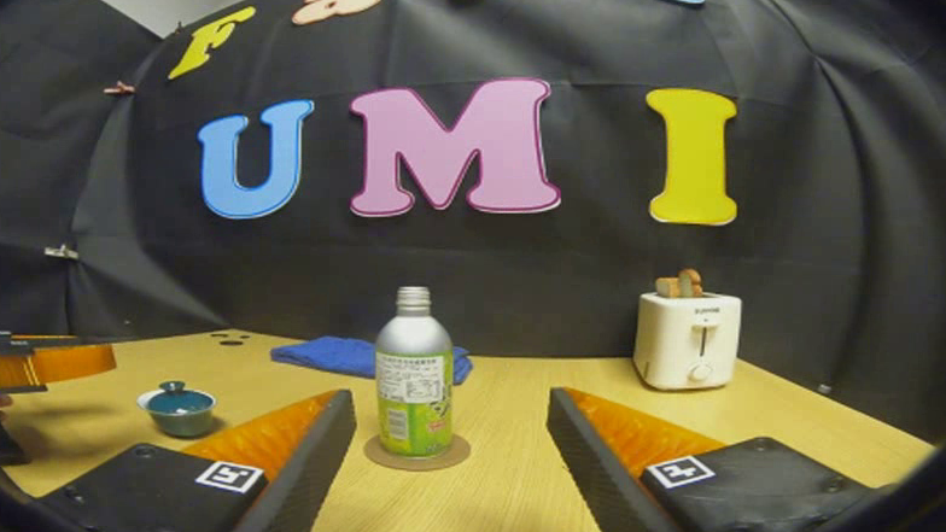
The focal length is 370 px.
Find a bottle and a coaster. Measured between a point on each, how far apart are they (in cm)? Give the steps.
Bottle: pixel (415, 352), depth ~ 27.4 cm
Coaster: pixel (415, 465), depth ~ 26.8 cm
Gap across the image ~ 11.5 cm
Depth gap = 27.4 - 26.8 = 0.6 cm
Total distance = sqrt(gap across the image**2 + depth gap**2) = sqrt(11.5**2 + 0.6**2) = 11.5 cm
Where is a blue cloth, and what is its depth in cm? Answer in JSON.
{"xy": [340, 356], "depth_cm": 57.7}
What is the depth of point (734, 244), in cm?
50.0
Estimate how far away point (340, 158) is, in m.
0.648
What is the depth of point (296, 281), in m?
0.717
